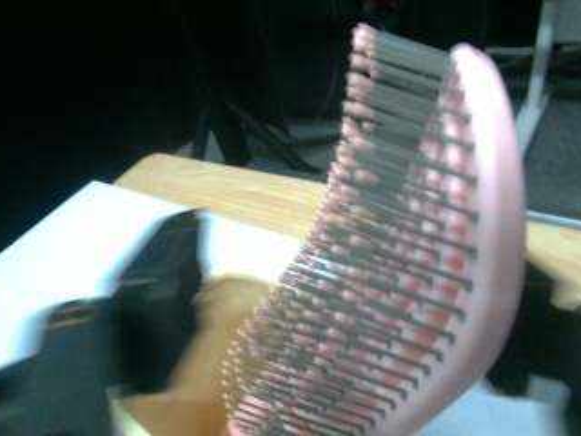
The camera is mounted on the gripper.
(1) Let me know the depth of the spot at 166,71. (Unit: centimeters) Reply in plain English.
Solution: That's 135 centimeters.
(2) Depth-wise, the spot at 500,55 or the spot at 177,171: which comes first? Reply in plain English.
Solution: It's the spot at 177,171.
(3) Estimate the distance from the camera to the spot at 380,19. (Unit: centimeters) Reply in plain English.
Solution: It's about 167 centimeters away.
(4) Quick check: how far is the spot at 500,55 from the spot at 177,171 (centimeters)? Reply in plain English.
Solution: 170 centimeters
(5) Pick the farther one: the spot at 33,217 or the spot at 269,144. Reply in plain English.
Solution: The spot at 269,144.
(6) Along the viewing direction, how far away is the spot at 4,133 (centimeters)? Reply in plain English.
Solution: Its depth is about 99 centimeters.
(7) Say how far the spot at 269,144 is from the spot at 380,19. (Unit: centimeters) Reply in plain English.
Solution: About 75 centimeters apart.
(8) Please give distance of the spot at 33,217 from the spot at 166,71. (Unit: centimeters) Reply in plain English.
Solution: Best guess: 64 centimeters.
